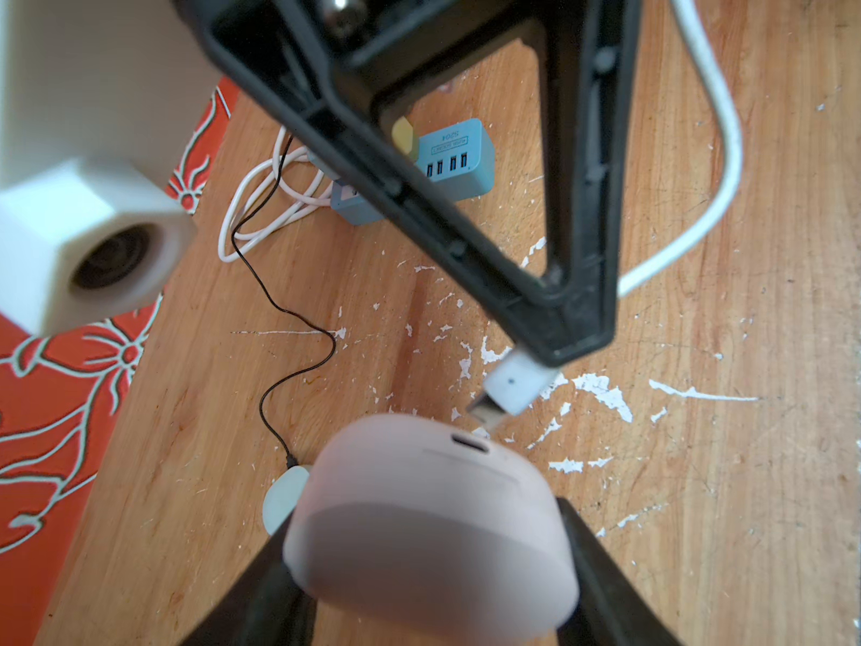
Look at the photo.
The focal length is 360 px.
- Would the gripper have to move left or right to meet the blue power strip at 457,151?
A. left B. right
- B. right
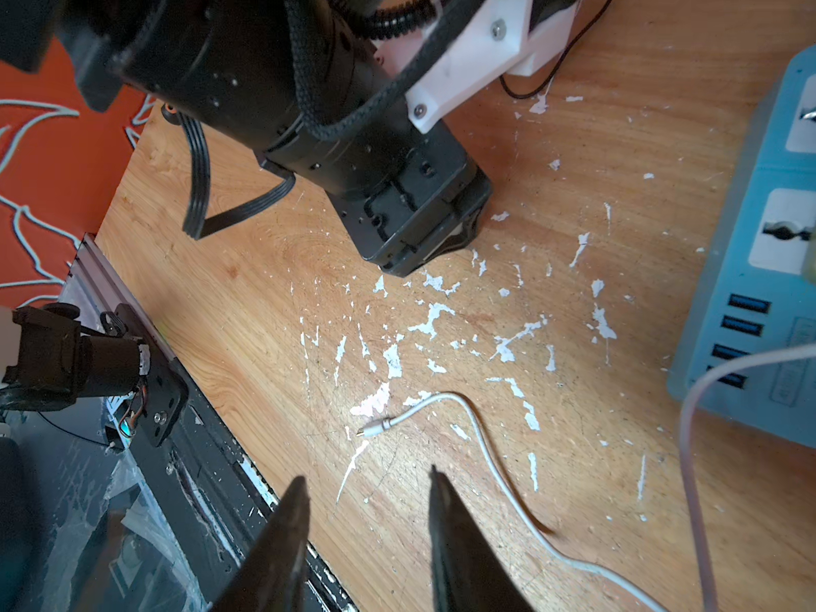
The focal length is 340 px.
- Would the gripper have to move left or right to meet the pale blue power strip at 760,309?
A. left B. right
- B. right
